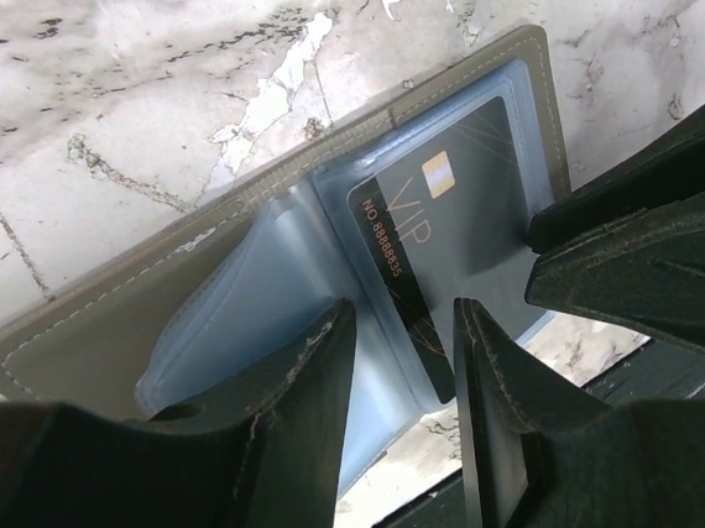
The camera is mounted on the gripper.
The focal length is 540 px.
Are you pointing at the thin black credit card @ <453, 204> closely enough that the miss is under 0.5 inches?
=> Nope.
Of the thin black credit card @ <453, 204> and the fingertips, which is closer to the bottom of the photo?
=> The fingertips.
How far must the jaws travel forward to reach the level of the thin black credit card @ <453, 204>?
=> 0.9 inches.
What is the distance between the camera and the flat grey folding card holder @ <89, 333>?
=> 4.5 inches.
